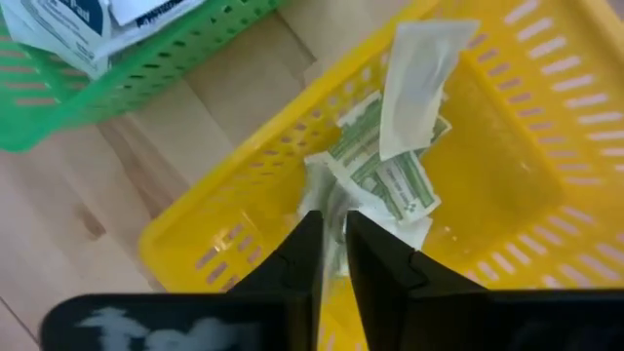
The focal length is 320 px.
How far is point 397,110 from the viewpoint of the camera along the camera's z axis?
10.9cm

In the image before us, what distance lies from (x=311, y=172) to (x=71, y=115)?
0.091 meters

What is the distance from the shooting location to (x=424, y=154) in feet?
0.471

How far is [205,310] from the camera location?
0.035 meters

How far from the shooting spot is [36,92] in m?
0.121

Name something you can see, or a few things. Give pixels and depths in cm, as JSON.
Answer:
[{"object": "pale strip", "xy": [414, 83], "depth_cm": 10.2}, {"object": "yellow basket", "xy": [507, 127], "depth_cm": 13.7}]

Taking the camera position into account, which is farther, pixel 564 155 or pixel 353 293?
pixel 353 293

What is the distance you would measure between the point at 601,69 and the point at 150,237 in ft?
0.471

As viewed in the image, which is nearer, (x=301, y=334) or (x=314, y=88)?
(x=301, y=334)

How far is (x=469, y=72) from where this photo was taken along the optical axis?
0.135 meters

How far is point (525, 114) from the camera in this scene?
128 millimetres

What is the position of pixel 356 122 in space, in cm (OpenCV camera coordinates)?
(2.0, -2.3, 13.7)

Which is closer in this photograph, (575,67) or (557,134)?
(575,67)

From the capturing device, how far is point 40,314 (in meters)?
0.184

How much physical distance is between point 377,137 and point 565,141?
70mm

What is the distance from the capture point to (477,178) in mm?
144

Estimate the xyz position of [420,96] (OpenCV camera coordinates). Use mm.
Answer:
(37, -27, 106)

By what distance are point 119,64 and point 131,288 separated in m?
0.130
